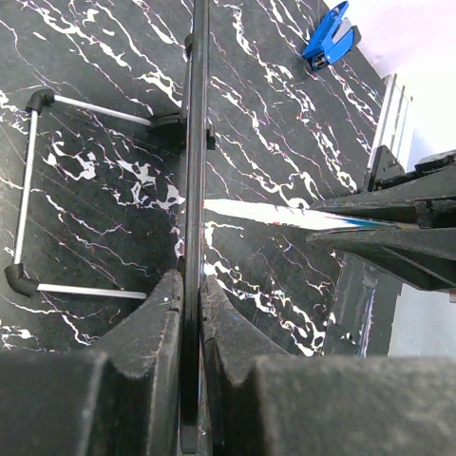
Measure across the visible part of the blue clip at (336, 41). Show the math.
Physical span ≈ 5.7 cm
Endpoints: (320, 24), (346, 52)
Span in pixels = √((346 − 320)² + (52 − 24)²) = 38 px
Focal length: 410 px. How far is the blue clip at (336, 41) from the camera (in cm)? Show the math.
Depth = focal length × physical span / span in pixels = 410 × 5.7 / 38 = 61.5 cm
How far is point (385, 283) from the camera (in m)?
0.566
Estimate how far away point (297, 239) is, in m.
0.474
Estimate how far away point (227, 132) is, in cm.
44.3
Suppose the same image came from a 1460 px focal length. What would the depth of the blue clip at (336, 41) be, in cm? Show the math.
Depth = focal length × physical span / span in pixels = 1460 × 5.7 / 38 = 219.0 cm
